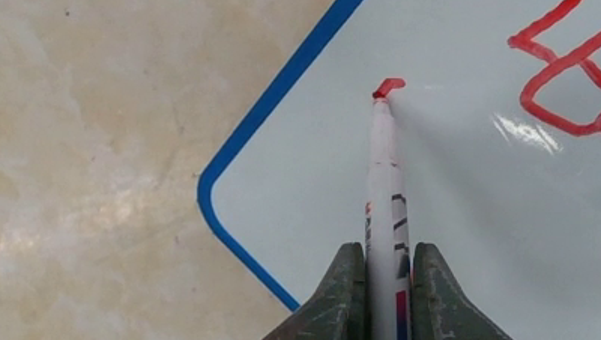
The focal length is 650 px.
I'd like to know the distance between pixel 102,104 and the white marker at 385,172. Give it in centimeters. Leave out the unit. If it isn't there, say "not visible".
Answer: 15.8
